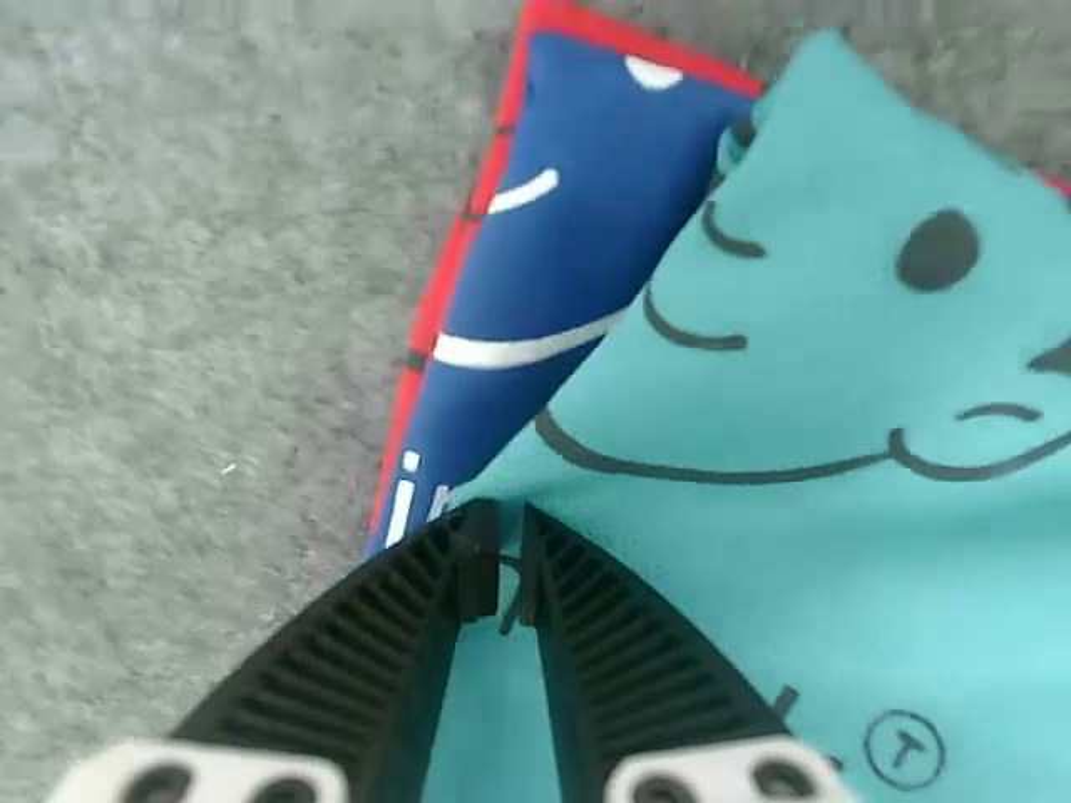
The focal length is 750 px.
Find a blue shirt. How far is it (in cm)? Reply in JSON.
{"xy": [571, 251], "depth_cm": 11.7}
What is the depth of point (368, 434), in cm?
15.4
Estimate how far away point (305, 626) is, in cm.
9.6
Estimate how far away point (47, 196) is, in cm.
13.9
